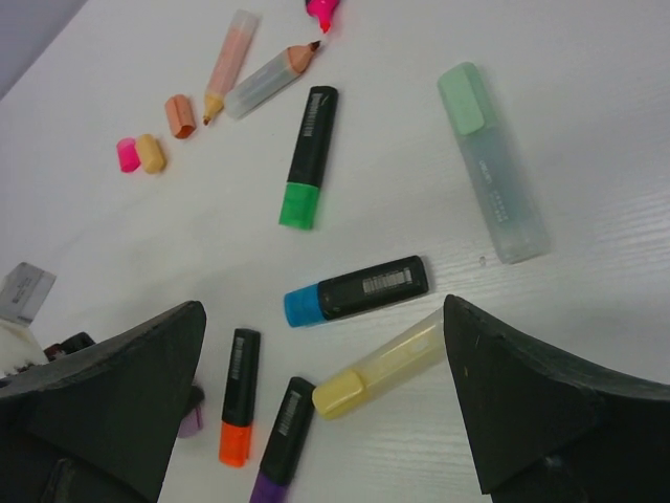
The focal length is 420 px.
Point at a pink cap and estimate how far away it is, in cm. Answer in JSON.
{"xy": [127, 154], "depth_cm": 44.9}
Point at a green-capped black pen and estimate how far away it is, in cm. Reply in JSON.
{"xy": [306, 155], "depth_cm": 29.7}
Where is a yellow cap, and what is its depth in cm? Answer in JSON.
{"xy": [152, 154], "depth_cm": 41.2}
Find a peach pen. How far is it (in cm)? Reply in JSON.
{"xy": [230, 58], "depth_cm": 35.9}
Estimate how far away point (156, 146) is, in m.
0.419
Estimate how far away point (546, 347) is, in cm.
9.5
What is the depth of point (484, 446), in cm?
10.9
